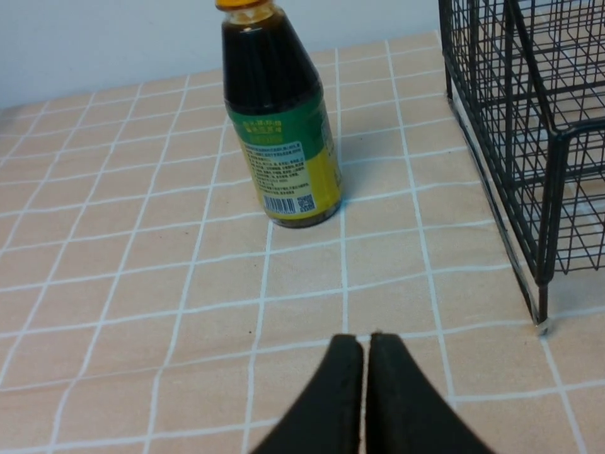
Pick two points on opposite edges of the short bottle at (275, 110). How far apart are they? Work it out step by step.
Physical span: about 5.2 cm
Endpoints: (230, 120), (323, 100)
Span in pixels = sqrt((323 - 230)^2 + (120 - 100)^2) = 95 px
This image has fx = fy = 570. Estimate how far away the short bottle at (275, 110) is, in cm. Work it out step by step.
Distance = focal length * physical span / span in pixels = 570 * 5.2 / 95 = 31.2 cm
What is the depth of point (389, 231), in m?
0.35
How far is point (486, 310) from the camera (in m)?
0.30
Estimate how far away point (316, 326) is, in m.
0.30
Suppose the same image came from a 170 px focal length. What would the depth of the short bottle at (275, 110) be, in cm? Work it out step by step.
Distance = focal length * physical span / span in pixels = 170 * 5.2 / 95 = 9.3 cm
